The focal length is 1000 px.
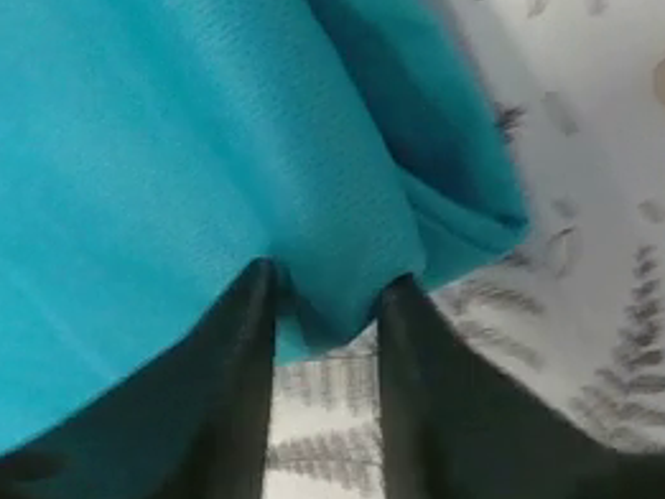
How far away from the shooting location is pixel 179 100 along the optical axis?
158mm

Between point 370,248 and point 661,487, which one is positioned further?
point 370,248

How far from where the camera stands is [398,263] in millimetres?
144

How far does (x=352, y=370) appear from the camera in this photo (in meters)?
0.187

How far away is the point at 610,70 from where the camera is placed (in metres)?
0.140

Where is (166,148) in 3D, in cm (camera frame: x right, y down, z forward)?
(-2.9, -1.8, 17.2)

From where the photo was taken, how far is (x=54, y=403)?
21.7 centimetres

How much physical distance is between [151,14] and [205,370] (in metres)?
0.069

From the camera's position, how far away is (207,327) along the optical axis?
0.378 ft

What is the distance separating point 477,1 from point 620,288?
0.159 feet

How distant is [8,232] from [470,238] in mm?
97

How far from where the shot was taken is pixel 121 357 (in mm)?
201

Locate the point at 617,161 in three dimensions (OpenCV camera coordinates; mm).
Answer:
(41, -13, 145)

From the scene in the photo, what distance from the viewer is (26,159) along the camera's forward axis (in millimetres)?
191

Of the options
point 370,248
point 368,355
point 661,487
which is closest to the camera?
point 661,487

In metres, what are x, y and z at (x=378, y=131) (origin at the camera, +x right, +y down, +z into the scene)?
(0.007, -0.018, 0.147)

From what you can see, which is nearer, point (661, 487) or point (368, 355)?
point (661, 487)

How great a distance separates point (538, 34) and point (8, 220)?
0.113m

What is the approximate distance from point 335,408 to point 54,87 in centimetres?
7.9

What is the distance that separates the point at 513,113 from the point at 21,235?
10.3 cm

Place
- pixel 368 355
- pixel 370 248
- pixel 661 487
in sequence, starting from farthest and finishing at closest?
1. pixel 368 355
2. pixel 370 248
3. pixel 661 487

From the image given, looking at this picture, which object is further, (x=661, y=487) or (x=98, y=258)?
(x=98, y=258)

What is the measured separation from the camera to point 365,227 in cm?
14.1
